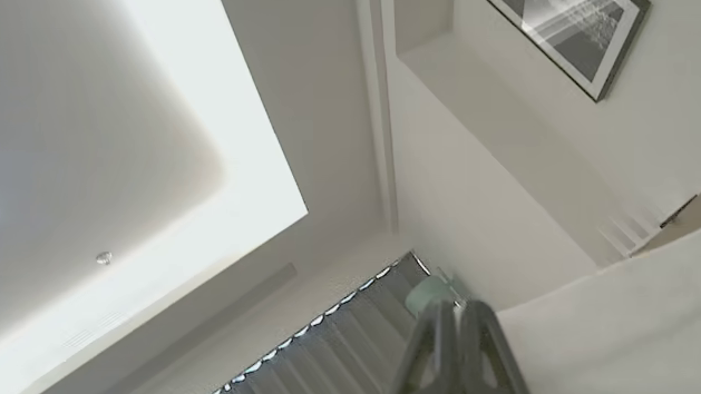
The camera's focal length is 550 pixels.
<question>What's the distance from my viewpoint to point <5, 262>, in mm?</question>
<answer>Maybe 2460mm.</answer>
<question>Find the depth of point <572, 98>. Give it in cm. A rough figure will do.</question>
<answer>Depth: 190cm.</answer>
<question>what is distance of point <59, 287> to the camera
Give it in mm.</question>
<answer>Somewhere near 2731mm.</answer>
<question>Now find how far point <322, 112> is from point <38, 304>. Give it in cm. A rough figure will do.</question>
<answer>Somewhere around 158cm.</answer>
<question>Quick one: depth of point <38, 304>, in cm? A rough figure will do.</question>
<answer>Somewhere near 272cm.</answer>
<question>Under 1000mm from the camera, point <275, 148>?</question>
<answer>nope</answer>
